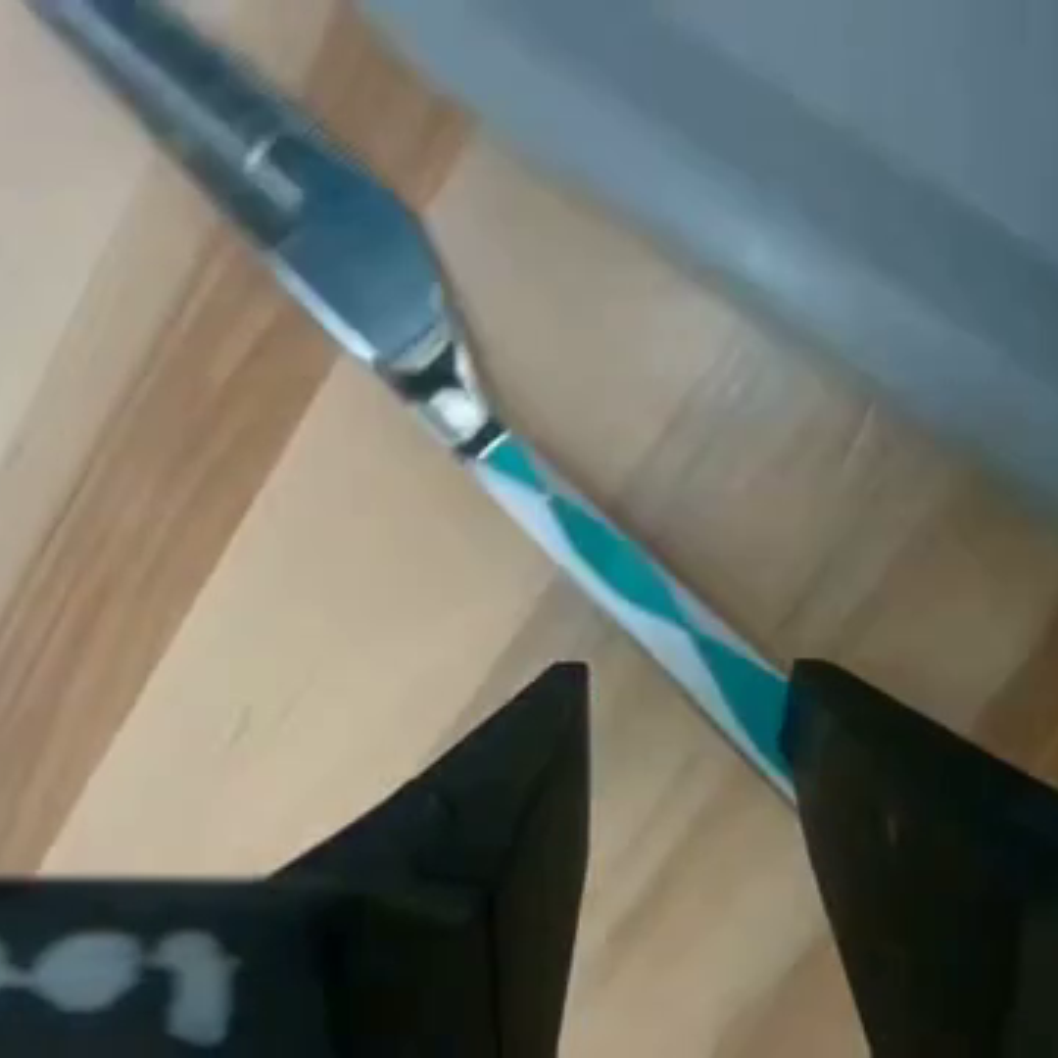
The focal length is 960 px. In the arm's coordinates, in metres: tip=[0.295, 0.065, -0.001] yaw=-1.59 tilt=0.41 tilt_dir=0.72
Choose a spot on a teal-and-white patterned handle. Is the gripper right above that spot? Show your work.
Teal-and-white patterned handle: at (621, 586)
Spot straight below the gripper: (709, 693)
Gap right in the image ~ -0.010 m
Gap up in the image ~ 0.013 m
Image right, in the arm's axes = (cos(yaw), sin(yaw)) = (cos(-1.59), sin(-1.59)) = (-0.019, -1.000)
Image up, in the arm's axes = (-sin(yaw), cos(yaw)) = (1.000, -0.019)
Move = gap right * image right + gap up * image up = -0.010 * (-0.019, -1.000) + 0.013 * (1.000, -0.019) = (0.013, 0.010) m
Target = tip + move = (0.295, 0.065) + (0.013, 0.010) = (0.308, 0.075) m
Length of the move = sqrt(0.013**2 + 0.010**2) = 0.016 m
Lined up (within 0.02 m)? 0.016 < 0.02, so yes
